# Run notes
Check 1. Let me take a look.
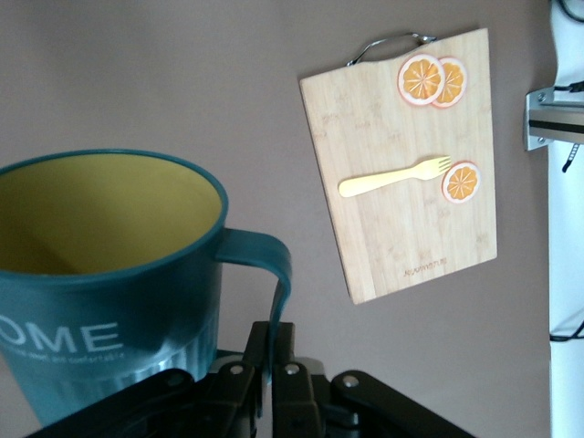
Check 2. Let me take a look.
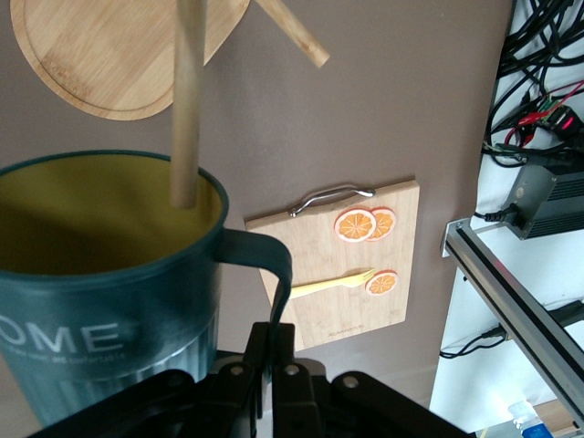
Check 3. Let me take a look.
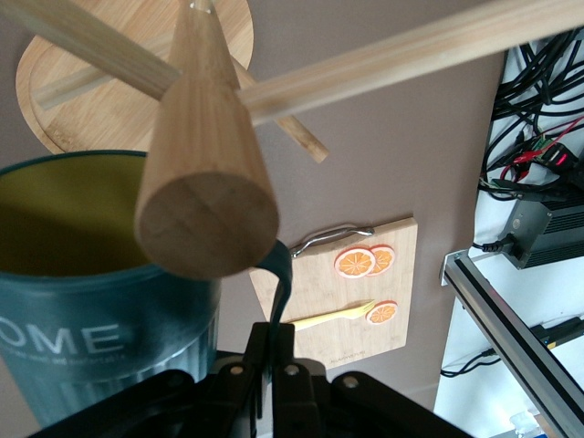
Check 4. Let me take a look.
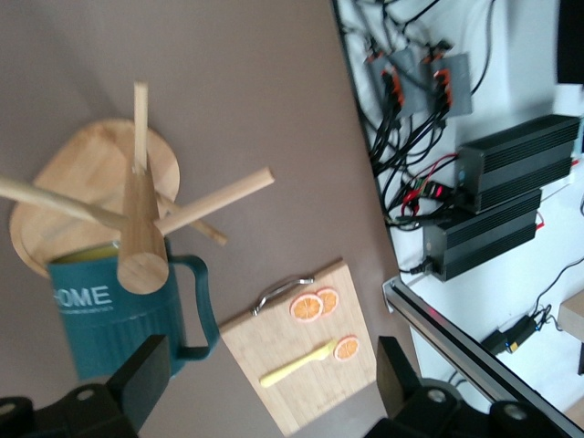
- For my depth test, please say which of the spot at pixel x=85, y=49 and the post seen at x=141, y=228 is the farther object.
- the spot at pixel x=85, y=49
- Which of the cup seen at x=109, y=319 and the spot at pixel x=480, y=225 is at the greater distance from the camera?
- the spot at pixel x=480, y=225
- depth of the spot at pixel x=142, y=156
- roughly 29.1 centimetres
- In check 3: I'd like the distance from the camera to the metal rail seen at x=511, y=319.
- roughly 47.7 centimetres
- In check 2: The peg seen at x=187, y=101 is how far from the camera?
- roughly 11.2 centimetres
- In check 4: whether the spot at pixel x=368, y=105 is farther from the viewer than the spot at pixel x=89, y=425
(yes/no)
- yes
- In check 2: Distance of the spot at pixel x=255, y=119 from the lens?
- roughly 38.3 centimetres
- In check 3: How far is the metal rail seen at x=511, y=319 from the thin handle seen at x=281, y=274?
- roughly 48.1 centimetres
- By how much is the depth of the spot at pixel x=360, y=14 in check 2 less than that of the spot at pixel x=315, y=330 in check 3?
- 25.0 centimetres
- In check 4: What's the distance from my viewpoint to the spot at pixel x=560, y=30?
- roughly 61.5 centimetres
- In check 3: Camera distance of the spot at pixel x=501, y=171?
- roughly 48.4 centimetres
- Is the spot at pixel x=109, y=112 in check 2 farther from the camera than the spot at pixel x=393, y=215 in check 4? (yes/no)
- no
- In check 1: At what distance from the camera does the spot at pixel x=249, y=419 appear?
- roughly 11.5 centimetres
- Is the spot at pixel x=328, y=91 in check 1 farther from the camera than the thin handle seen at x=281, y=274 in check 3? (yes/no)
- yes
